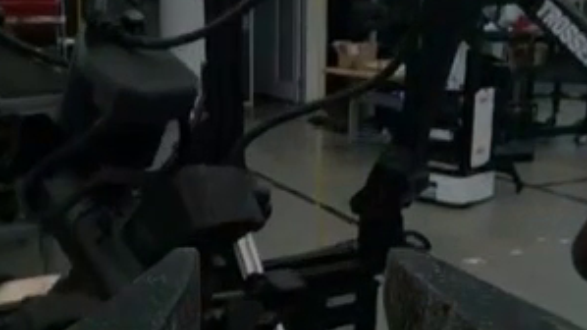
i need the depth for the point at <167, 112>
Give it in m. 0.349 m
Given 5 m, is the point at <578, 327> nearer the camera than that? yes
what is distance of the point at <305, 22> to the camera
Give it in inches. 203.5 in
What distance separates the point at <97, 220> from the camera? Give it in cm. 35.4 cm
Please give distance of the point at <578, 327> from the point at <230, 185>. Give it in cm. 278.6 cm
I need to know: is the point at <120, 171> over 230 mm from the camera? yes
